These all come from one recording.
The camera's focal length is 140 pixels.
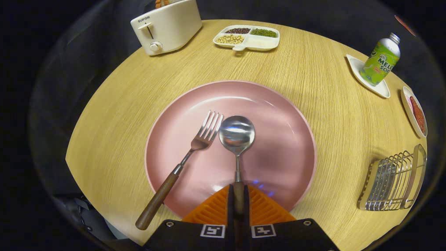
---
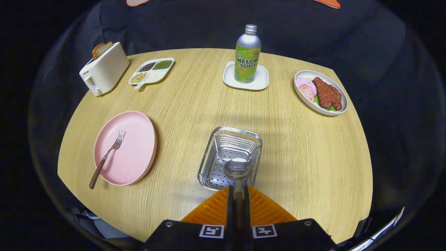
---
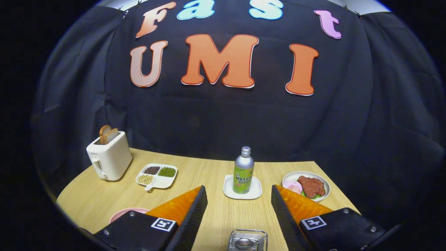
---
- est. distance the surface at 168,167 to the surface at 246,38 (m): 0.749
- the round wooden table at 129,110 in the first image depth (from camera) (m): 0.257
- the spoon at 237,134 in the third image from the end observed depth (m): 0.178
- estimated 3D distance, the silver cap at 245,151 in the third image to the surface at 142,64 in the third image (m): 0.795
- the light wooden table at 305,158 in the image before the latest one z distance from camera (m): 0.274
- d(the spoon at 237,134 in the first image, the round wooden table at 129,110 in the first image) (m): 0.235
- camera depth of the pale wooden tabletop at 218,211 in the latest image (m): 0.365
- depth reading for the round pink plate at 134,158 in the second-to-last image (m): 0.285
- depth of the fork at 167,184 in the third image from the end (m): 0.141
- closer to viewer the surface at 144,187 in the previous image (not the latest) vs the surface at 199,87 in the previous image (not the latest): surface at 144,187 in the previous image (not the latest)
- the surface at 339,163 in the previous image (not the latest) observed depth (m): 0.255
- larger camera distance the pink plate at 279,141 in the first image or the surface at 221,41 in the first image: surface at 221,41 in the first image
